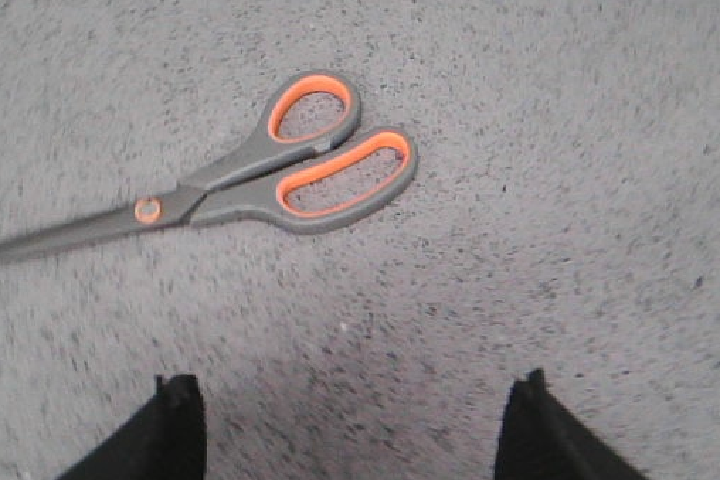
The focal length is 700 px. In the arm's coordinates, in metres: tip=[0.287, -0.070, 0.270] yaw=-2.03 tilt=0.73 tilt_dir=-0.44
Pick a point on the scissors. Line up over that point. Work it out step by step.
Scissors: at (248, 186)
Where the gripper would land: (349, 469)
Offset right in the picture: about -0.047 m
Offset up in the picture: about 0.116 m
Picture right, in the arm's axes = (cos(yaw), sin(yaw)) = (cos(-2.03), sin(-2.03)) = (-0.443, -0.896)
Picture up, in the arm's axes = (-sin(yaw), cos(yaw)) = (0.896, -0.443)
Move = offset right * picture right + offset up * picture up = -0.047 * (-0.443, -0.896) + 0.116 * (0.896, -0.443) = (0.125, -0.009) m
New position = tip + move = (0.287, -0.070) + (0.125, -0.009) = (0.412, -0.079) m
Length of the move = sqrt(0.125^2 + (-0.009)^2) = 0.125 m
Already lined up (within 0.02 m)? 0.125 >= 0.02, so no
